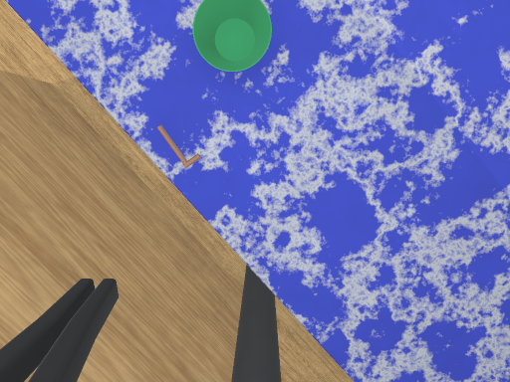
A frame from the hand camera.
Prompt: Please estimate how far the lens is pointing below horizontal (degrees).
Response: ~80 degrees

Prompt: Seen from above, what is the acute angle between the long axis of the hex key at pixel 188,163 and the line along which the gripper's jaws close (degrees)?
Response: ~55 degrees

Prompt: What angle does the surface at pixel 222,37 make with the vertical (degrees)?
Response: ~90 degrees

